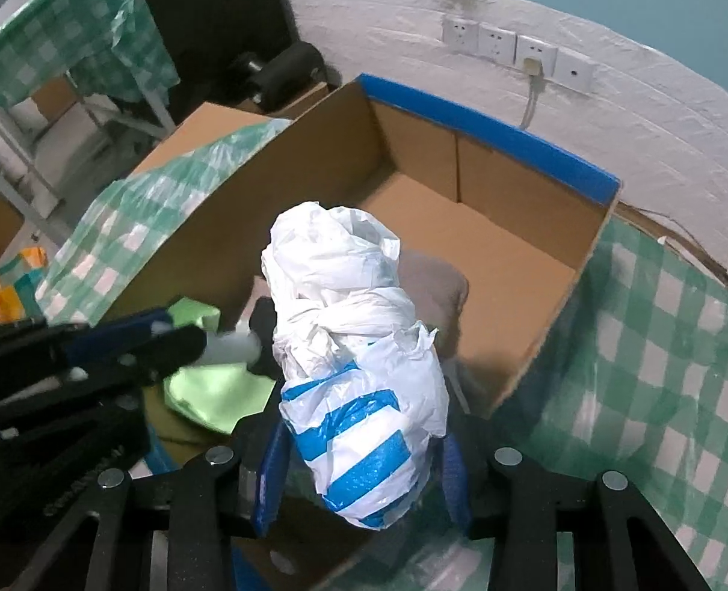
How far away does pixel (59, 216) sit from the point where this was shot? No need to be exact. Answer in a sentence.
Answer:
The scene depth at pixel (59, 216) is 1099 mm.
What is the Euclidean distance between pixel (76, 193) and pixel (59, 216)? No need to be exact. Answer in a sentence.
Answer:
A straight line from pixel (76, 193) to pixel (59, 216) would be 115 mm long.
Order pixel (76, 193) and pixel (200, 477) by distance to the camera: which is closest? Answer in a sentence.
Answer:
Comparing how far pixel (76, 193) and pixel (200, 477) are from the camera, the nearer is pixel (200, 477).
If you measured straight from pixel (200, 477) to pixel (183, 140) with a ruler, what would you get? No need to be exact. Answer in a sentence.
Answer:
The real-world distance between pixel (200, 477) and pixel (183, 140) is approximately 531 mm.
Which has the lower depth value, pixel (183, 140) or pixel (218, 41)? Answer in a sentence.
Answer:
Between pixel (183, 140) and pixel (218, 41), the lens is nearest to pixel (183, 140).
